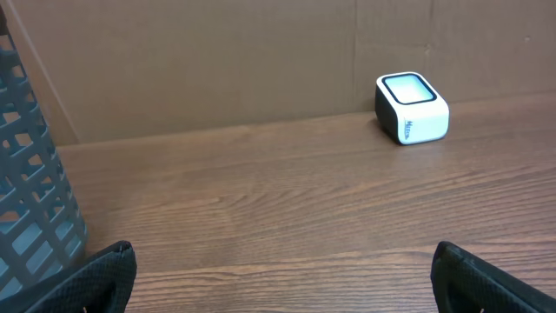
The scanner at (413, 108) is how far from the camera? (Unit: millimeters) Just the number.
458
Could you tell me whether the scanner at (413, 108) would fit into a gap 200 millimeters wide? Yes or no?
yes
